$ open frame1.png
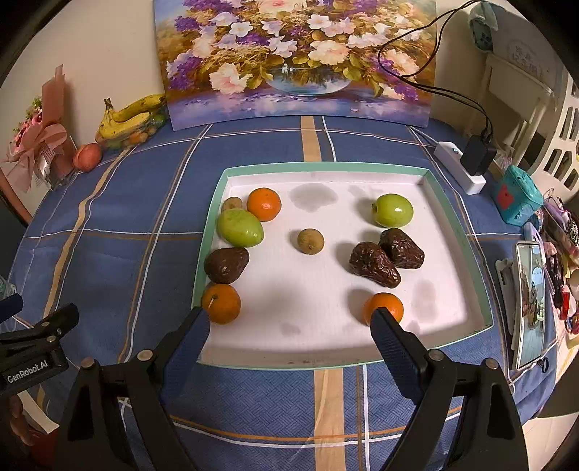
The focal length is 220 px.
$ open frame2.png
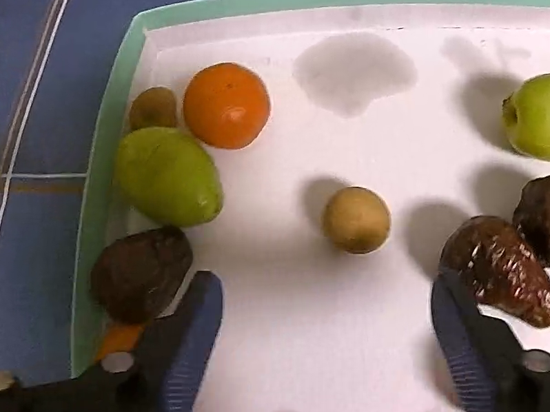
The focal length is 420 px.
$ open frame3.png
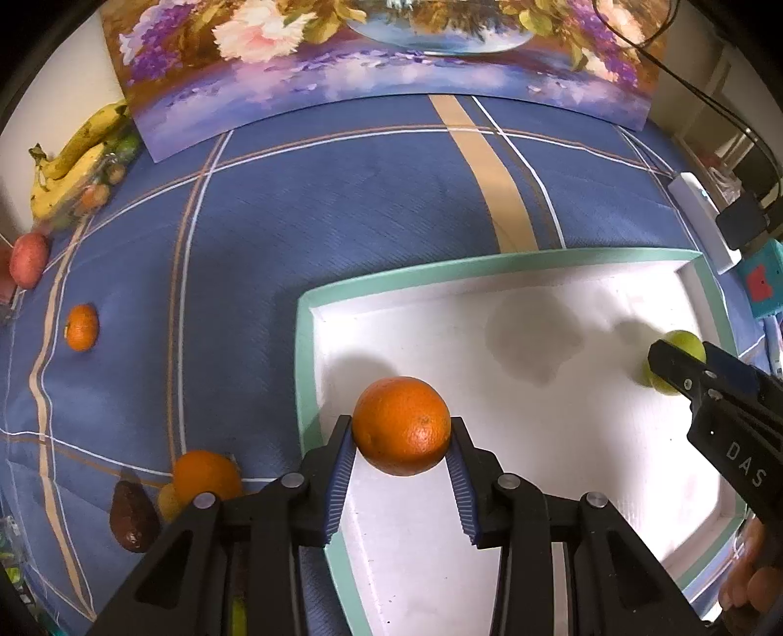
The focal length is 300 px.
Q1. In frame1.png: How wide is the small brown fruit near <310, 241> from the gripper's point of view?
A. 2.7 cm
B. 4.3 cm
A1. A

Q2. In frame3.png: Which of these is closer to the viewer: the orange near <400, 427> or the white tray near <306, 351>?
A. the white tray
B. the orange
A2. B

